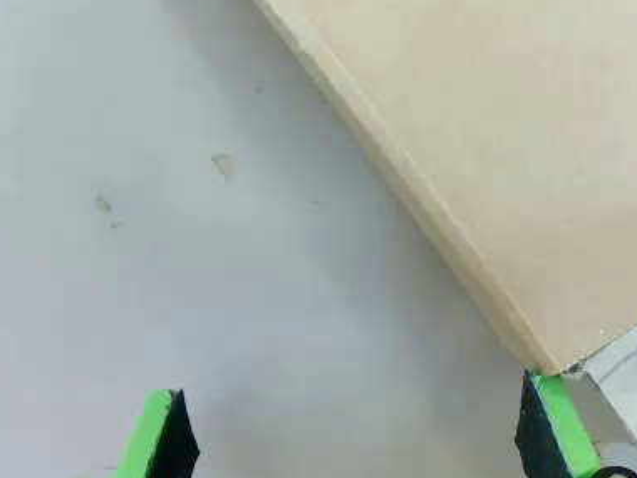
Q1. From where the camera stands, is pixel (312, 378) or pixel (612, 267) closer?
A1. pixel (612, 267)

Q2. Is pixel (284, 123) in excess of 600 millimeters from the lens?
A2. No

Q3. Determine whether pixel (195, 477) is positioned at a distance of less than 100 millimeters from the camera.
A3. No

Q4. Distance of pixel (191, 413) from the lens? (Unit: mm)
A4. 250

Q5. What's the depth of pixel (497, 408) in this frame? (Unit: mm)
A5. 230

Q6. how far away is pixel (54, 452) from the camera in this shot
(Unit: mm)
A6. 260

Q7. What is the direct line distance between pixel (54, 452) and pixel (612, 267)? (Unit: mm)
A7. 254

